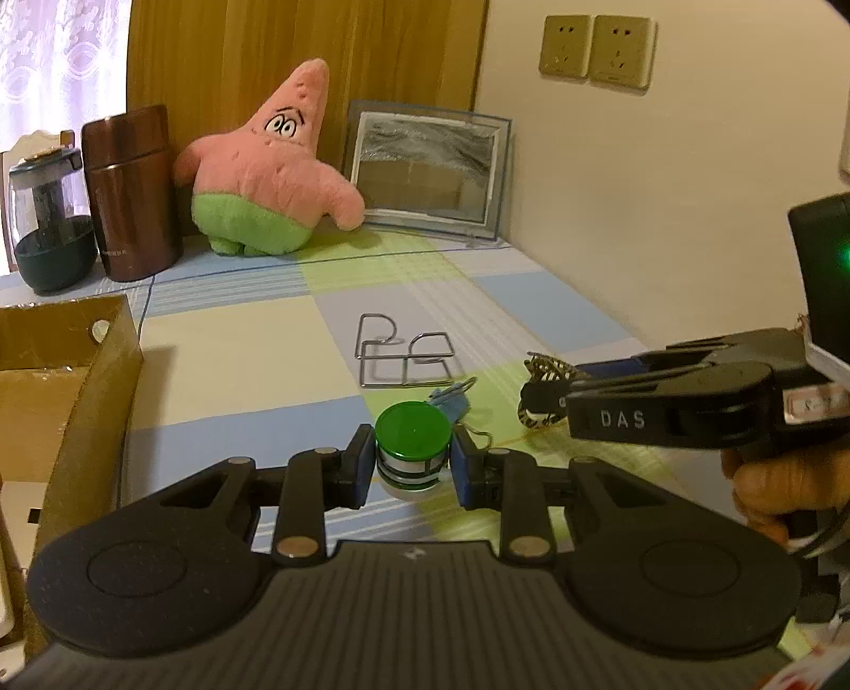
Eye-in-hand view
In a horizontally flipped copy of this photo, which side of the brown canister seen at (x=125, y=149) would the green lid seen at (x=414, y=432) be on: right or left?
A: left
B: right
A
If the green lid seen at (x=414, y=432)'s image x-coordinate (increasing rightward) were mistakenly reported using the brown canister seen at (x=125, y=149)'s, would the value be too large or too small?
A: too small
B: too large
A
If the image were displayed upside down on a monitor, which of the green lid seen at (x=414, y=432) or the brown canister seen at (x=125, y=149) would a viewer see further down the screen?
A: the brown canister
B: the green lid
A
